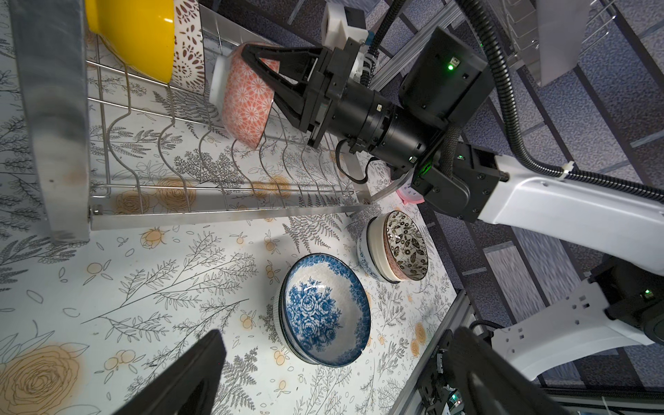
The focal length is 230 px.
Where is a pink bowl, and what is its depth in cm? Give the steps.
Position in the image: (244, 107)
Opposite edges: (224, 92), (272, 101)
Size in the image = sqrt((272 - 224)^2 + (101 - 92)^2) = 49 px
Physical size ≈ 4.8 cm
Depth = focal length * physical size / size in the image = 230 * 4.8 / 49 = 22.5 cm
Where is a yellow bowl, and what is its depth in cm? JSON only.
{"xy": [136, 36], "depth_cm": 21.0}
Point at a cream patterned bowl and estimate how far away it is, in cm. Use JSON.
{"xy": [188, 47], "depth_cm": 23.0}
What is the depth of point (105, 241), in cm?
21.5
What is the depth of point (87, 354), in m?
0.185
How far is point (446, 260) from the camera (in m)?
0.781
